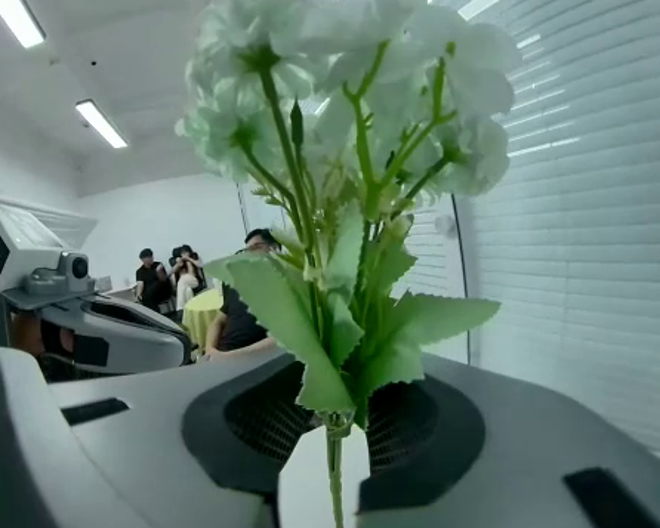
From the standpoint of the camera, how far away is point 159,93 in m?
1.977

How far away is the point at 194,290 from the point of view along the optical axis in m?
3.405

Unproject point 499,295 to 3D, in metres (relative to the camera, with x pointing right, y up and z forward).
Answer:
(0.272, -0.057, 0.308)

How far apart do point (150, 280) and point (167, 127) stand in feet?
8.336

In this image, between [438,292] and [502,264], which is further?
[438,292]

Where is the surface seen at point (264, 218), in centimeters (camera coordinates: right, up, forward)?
(-56.7, 38.5, 185.2)

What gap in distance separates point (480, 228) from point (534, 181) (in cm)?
11.2

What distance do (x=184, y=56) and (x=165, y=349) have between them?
3.155 metres

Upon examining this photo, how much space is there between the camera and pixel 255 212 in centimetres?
229.7

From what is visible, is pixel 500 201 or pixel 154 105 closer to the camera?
pixel 500 201

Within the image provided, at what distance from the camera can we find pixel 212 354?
0.888 meters

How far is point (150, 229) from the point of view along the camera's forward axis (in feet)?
10.673

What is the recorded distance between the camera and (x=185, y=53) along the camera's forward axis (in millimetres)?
1584

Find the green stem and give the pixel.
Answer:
(335,493)

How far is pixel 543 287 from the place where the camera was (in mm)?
240

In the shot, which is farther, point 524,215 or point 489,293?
point 489,293

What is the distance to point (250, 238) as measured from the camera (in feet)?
3.903

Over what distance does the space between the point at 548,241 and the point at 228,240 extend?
14.036ft
